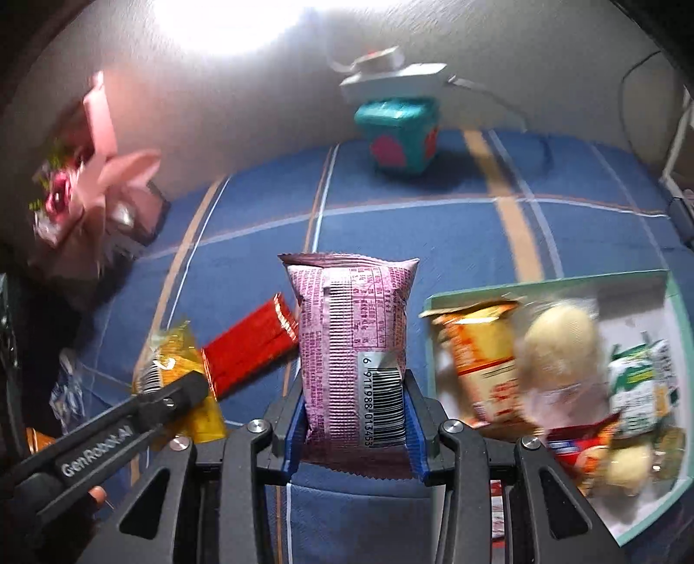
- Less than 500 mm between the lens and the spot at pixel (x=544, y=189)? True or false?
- true
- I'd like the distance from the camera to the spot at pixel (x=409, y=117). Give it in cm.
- I'd say 20.5 cm.
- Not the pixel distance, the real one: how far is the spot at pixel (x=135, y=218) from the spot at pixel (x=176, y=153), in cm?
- Estimated: 13.8 cm.
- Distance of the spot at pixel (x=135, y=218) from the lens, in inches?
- Close to 13.7 in.
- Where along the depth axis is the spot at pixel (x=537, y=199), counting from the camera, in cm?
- Close to 22.0 cm.
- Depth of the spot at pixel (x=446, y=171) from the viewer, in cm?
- It's 26.6 cm away.
